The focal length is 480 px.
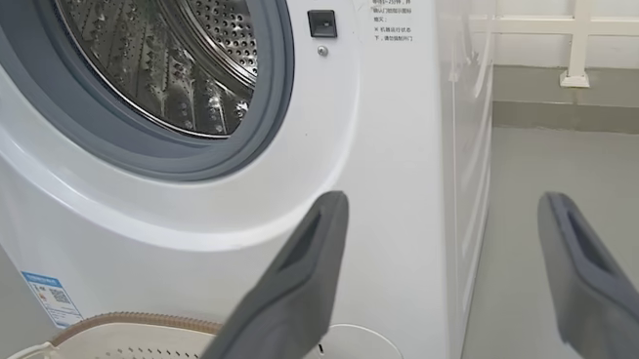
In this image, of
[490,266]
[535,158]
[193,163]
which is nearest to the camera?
[193,163]

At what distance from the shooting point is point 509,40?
116.1 cm

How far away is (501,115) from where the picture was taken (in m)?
1.095

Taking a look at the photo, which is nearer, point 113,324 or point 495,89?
point 113,324

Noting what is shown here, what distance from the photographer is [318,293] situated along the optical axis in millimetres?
83

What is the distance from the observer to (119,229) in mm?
591

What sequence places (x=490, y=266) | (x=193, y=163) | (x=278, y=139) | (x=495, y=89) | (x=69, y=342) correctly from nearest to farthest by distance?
(x=278, y=139)
(x=193, y=163)
(x=69, y=342)
(x=490, y=266)
(x=495, y=89)

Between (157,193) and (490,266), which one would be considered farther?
(490,266)

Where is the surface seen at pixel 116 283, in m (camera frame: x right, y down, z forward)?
(-0.237, 0.121, 0.653)

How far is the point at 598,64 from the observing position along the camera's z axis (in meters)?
1.160

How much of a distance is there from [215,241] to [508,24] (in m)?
0.861

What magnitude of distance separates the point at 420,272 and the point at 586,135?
0.781 m

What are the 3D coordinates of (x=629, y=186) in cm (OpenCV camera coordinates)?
(58.4, 2.0, 83.8)

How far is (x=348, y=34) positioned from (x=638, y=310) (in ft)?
1.060

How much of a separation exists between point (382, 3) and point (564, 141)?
852mm

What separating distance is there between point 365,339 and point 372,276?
9.9 centimetres

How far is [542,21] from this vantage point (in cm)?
103.1

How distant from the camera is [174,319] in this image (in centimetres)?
59.5

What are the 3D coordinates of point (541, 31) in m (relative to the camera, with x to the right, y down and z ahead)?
(0.515, -0.347, 1.045)

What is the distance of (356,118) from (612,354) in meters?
0.335

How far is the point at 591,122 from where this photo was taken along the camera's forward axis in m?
1.033

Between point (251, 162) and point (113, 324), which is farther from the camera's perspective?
point (113, 324)

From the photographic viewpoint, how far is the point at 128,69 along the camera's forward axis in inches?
26.11
